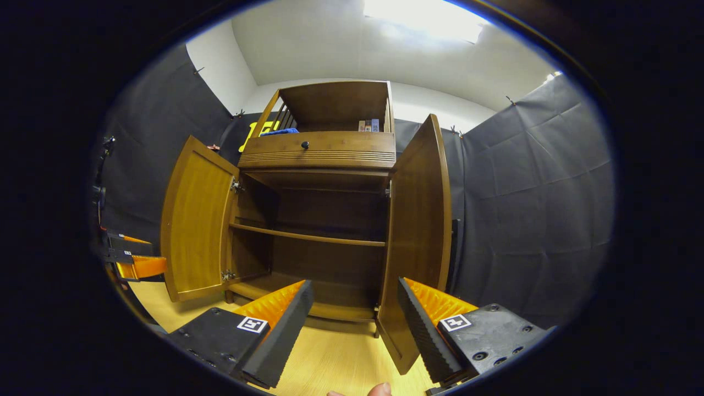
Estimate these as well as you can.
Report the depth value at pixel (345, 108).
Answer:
0.889m.
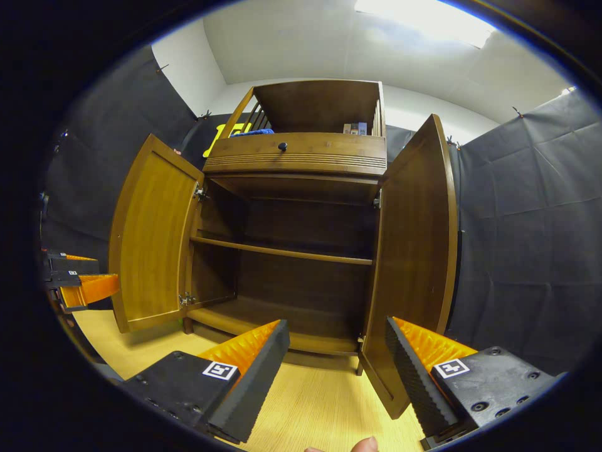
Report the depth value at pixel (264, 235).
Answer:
0.873m.
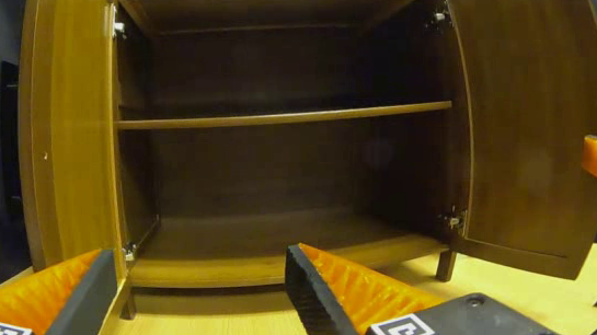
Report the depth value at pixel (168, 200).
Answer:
0.877m.
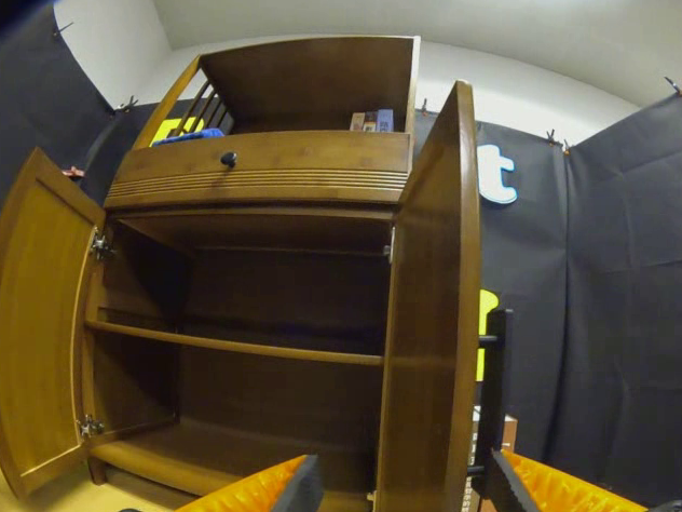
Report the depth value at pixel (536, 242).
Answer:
1.092m.
